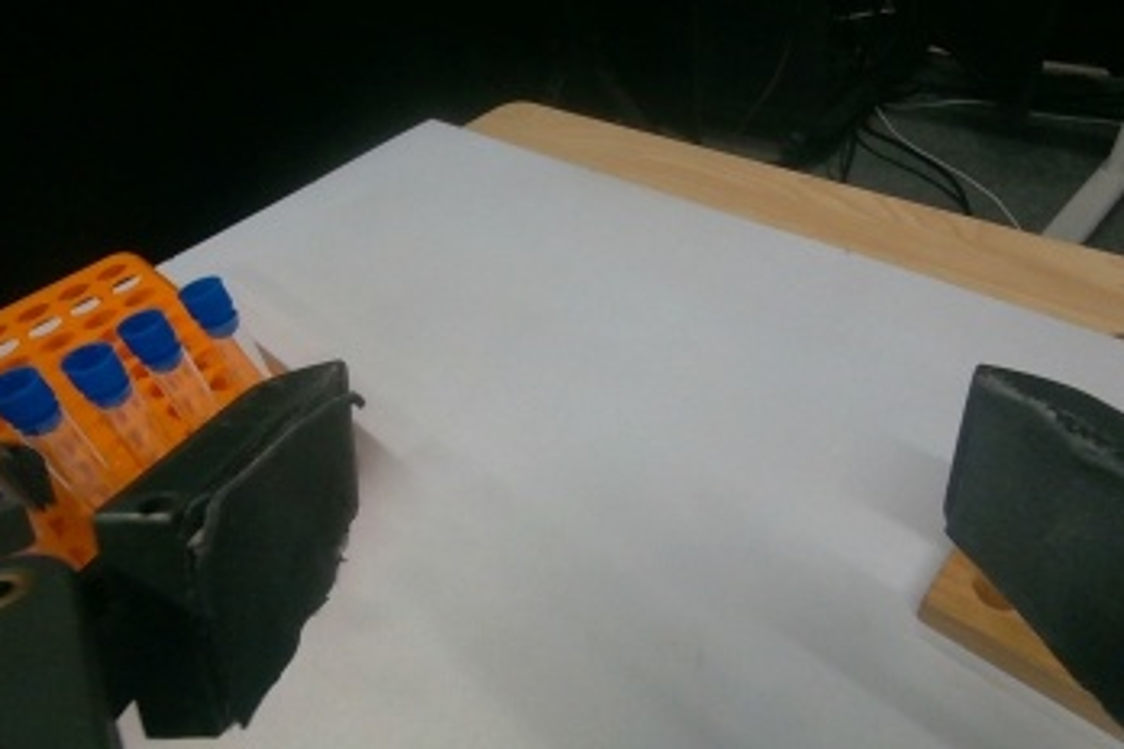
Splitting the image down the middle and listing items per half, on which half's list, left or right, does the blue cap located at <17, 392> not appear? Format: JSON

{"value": "right"}

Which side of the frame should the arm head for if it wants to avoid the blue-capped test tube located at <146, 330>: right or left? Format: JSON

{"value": "right"}

